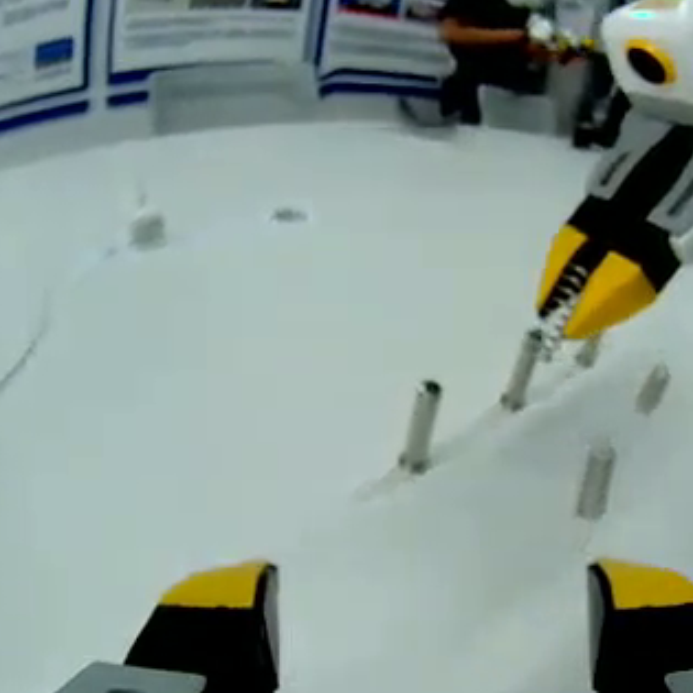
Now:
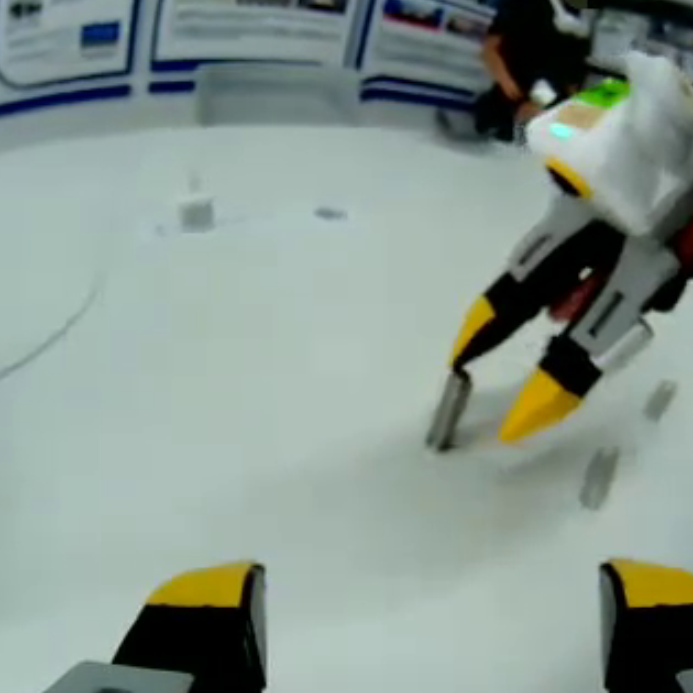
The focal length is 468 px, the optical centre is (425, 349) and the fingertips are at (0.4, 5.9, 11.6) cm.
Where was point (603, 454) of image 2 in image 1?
[598, 455]
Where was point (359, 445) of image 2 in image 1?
[332, 469]
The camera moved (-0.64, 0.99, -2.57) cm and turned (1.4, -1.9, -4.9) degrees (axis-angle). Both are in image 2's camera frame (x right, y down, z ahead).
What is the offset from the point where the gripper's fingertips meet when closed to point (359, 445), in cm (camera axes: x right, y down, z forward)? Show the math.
Same point in image 1: (332, 469)
Lens distortion: small
Without the rotation = (332, 469) rotated by (-1.4, 1.9, 4.9) degrees = (337, 473)
Disparity in y = 473 − 445 = 28 px
Pixels from centre = 473 − 349 = 124 px
Depth = (focal length × move down − pixels from centre × move ahead) / disparity = (468 × 0.99 − 124 × (-2.57)) / 28 = (463.32 − (-318.68)) / 28 = 782 / 28 = 27.9 cm
Right of the camera = (x − centre x) × depth / focal length = (359 − 425) × 27.9 / 468 = -3.9 cm
Down from the camera = (y − centre y) × depth / focal length = (445 − 349) × 27.9 / 468 = 5.7 cm
Offset = (right, down, depth) − fingertips = (-3.9, 5.7, 27.9) − (0.4, 5.9, 11.6) = (-4.3, -0.2, 16.3) cm
Between the fingers? no
